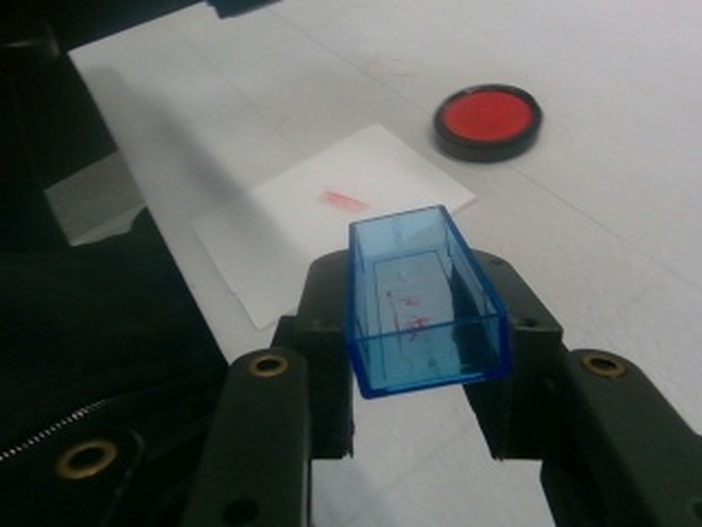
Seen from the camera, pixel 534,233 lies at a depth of 25.6 centimetres.
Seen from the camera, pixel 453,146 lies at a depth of 30.7 centimetres.
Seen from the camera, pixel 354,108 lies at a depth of 36.0 centimetres.
